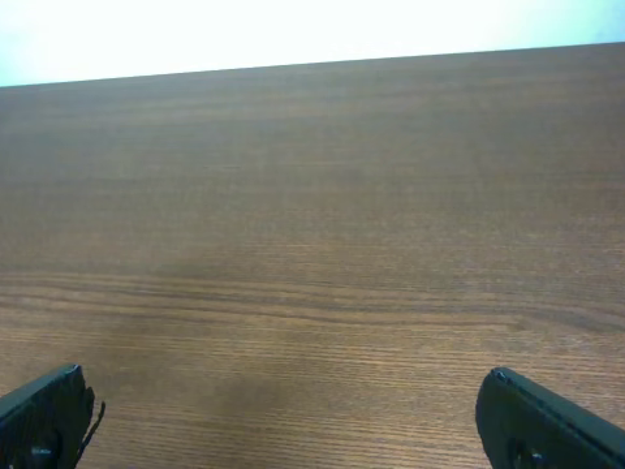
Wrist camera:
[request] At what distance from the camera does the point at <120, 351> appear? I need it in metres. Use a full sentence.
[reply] Along the camera's viewing axis, the point at <120, 351> is 0.267 metres out.
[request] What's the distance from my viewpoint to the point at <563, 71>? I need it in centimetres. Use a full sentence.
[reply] From the lens, the point at <563, 71> is about 49.9 centimetres away.
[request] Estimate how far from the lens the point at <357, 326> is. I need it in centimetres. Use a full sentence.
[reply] The camera is separated from the point at <357, 326> by 27.0 centimetres.
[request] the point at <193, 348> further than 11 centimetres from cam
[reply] Yes
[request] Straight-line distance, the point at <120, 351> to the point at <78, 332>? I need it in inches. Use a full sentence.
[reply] Between the point at <120, 351> and the point at <78, 332>, the distance is 1.5 inches.
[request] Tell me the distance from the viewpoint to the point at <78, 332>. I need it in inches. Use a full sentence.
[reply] The distance from the camera to the point at <78, 332> is 11.0 inches.
